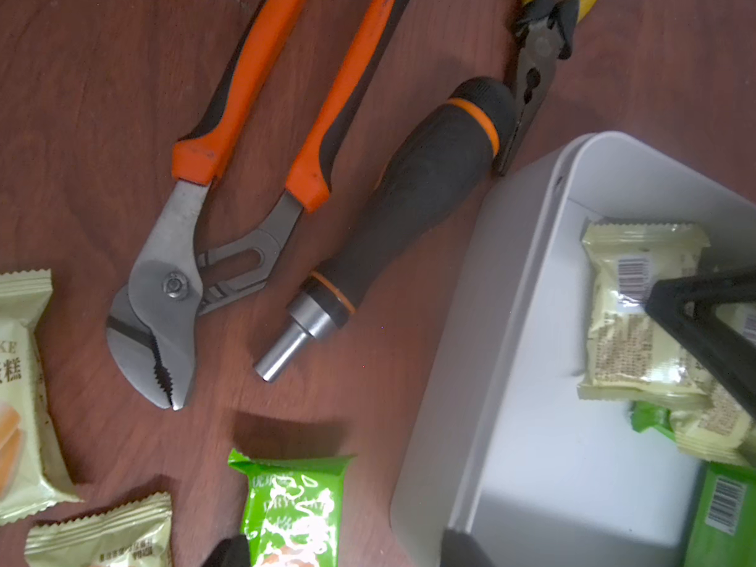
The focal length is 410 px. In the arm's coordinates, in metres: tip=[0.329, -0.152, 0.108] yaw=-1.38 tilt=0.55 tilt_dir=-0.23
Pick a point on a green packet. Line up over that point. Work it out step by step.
Green packet: at (293, 497)
Where the gripper would land: (299, 437)
Gap right in the picture ≈ -0.006 m
Gap up in the picture ≈ -0.018 m
Picture right, in the arm's axes = (cos(yaw), sin(yaw)) = (cos(-1.38), sin(-1.38)) = (0.190, -0.982)
Picture up, in the arm's axes = (-sin(yaw), cos(yaw)) = (0.982, 0.190)
Move = gap right × picture right + gap up × picture up = -0.006 × (0.190, -0.982) + (-0.018) × (0.982, 0.190) = (-0.019, 0.002) m
Target = tip + move = (0.329, -0.152) + (-0.019, 0.002) = (0.310, -0.150) m
Length of the move = √((-0.019)² + 0.002²) = 0.019 m
Lined up before moving (within 0.02 m)? 0.019 < 0.02, so yes
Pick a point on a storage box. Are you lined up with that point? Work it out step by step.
Storage box: at (528, 466)
Where the gripper would land: (299, 437)
Gap right in the picture ≈ 0.116 m
Gap up in the picture ≈ -0.021 m
Picture right, in the arm's axes = (cos(yaw), sin(yaw)) = (cos(-1.38), sin(-1.38)) = (0.190, -0.982)
Picture up, in the arm's axes = (-sin(yaw), cos(yaw)) = (0.982, 0.190)
Move = gap right × picture right + gap up × picture up = 0.116 × (0.190, -0.982) + (-0.021) × (0.982, 0.190) = (0.001, -0.118) m
Target = tip + move = (0.329, -0.152) + (0.001, -0.118) = (0.330, -0.270) m
Length of the move = √(0.001² + (-0.118)²) = 0.118 m
Lined up (within 0.02 m)? 0.118 ≥ 0.02, so no
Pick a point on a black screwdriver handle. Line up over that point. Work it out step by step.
Black screwdriver handle: at (441, 160)
Where the gripper would land: (299, 437)
Gap right in the picture ≈ 0.054 m
Gap up in the picture ≈ 0.110 m
Picture right, in the arm's axes = (cos(yaw), sin(yaw)) = (cos(-1.38), sin(-1.38)) = (0.190, -0.982)
Picture up, in the arm's axes = (-sin(yaw), cos(yaw)) = (0.982, 0.190)
Move = gap right × picture right + gap up × picture up = 0.054 × (0.190, -0.982) + 0.110 × (0.982, 0.190) = (0.118, -0.032) m
Target = tip + move = (0.329, -0.152) + (0.118, -0.032) = (0.447, -0.184) m
Length of the move = √(0.118² + (-0.032)²) = 0.122 m
Lined up before moving (within 0.02 m)? 0.122 ≥ 0.02, so no
